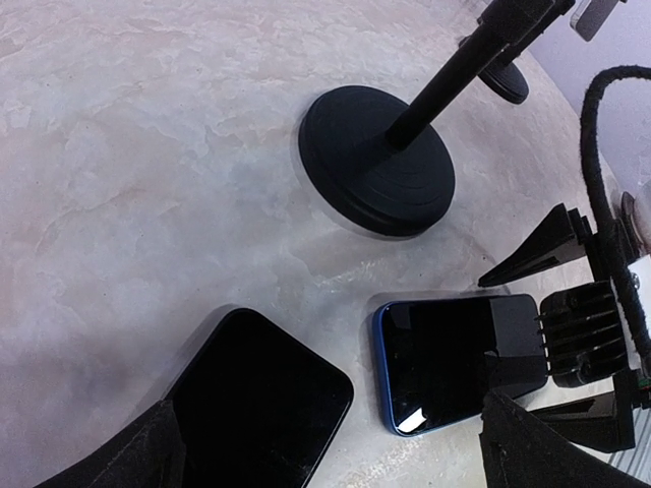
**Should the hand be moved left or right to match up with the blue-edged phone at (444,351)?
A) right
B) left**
A

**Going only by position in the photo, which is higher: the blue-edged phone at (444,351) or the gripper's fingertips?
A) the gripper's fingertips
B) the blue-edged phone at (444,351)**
B

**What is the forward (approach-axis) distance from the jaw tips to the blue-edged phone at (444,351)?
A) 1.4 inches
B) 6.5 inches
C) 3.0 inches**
C

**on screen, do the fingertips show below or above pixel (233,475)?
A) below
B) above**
B

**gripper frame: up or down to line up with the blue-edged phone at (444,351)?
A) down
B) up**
A

